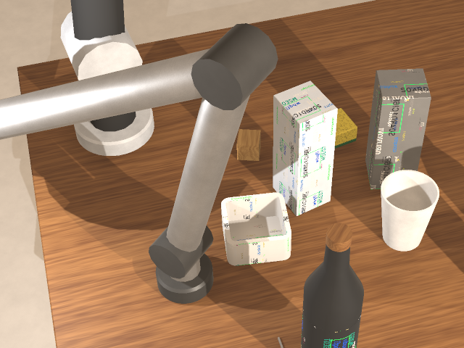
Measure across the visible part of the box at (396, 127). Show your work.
Real size ~ 9.2 cm
Edges: (370, 125), (424, 131)
Size in the image = sqrt((424 - 370)**2 + (131 - 125)**2) = 54 px
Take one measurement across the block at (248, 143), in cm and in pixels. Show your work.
Real size ~ 5.2 cm
Edges: (247, 159), (249, 130)
Size in the image = sqrt((249 - 247)**2 + (159 - 130)**2) = 29 px
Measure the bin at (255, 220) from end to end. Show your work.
Real size ~ 11.0 cm
Edges: (252, 195), (260, 263)
Size in the image = sqrt((260 - 252)**2 + (263 - 195)**2) = 68 px
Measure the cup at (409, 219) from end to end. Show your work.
Real size ~ 12.9 cm
Edges: (409, 170), (409, 250)
Size in the image = 250 - 170 = 80 px
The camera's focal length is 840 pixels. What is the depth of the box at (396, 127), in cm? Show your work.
Distance from the camera = focal length * real size / size in the image = 840 * 9.2 / 54 = 143.1 cm
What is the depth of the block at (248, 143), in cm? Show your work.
Distance from the camera = focal length * real size / size in the image = 840 * 5.2 / 29 = 150.6 cm
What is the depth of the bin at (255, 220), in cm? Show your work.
Distance from the camera = focal length * real size / size in the image = 840 * 11.0 / 68 = 135.9 cm
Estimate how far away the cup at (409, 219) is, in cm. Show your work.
Distance from the camera = focal length * real size / size in the image = 840 * 12.9 / 80 = 135.4 cm
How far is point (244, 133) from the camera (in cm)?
148.1
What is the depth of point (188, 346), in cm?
123.2
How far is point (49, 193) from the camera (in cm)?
145.1
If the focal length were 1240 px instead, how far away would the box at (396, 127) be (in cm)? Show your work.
Distance from the camera = focal length * real size / size in the image = 1240 * 9.2 / 54 = 211.3 cm
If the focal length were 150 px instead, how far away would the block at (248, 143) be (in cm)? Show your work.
Distance from the camera = focal length * real size / size in the image = 150 * 5.2 / 29 = 26.9 cm
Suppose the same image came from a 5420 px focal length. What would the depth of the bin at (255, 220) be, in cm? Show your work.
Distance from the camera = focal length * real size / size in the image = 5420 * 11.0 / 68 = 876.8 cm
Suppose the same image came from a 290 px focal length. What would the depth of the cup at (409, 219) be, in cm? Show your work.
Distance from the camera = focal length * real size / size in the image = 290 * 12.9 / 80 = 46.8 cm
